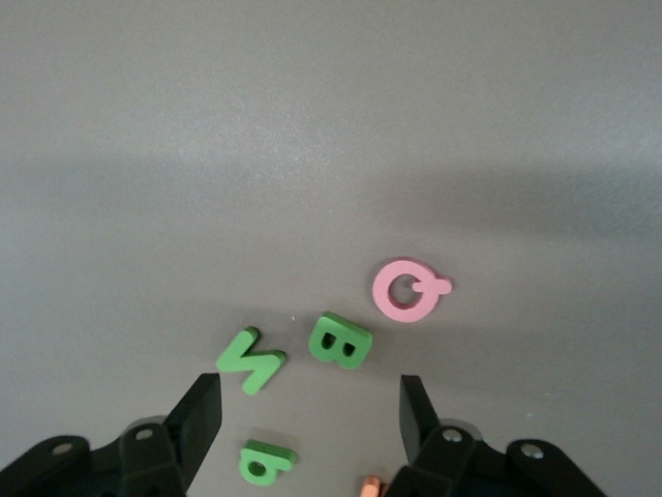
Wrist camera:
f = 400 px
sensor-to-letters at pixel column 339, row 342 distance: 0.217 m.
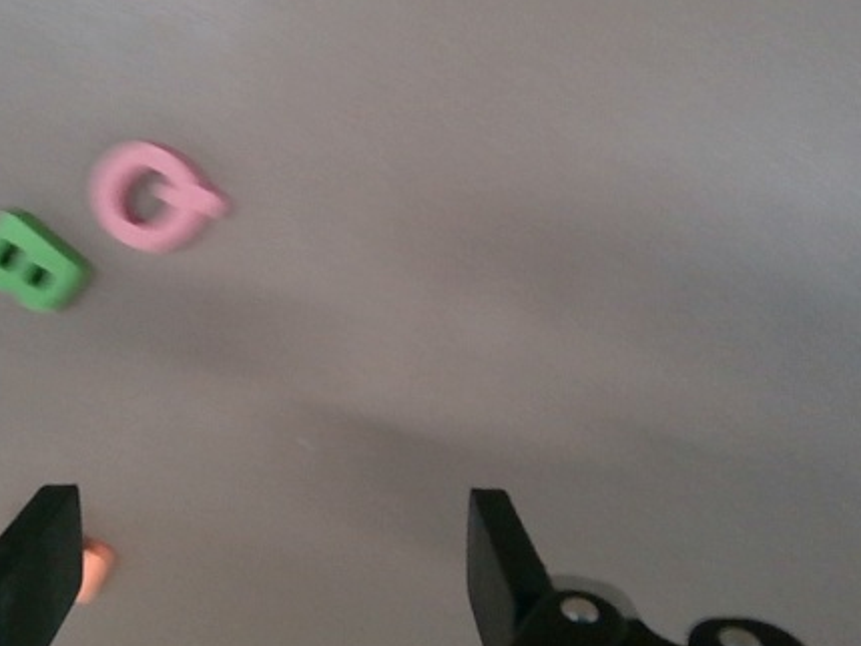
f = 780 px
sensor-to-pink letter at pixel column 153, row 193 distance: 0.246 m.
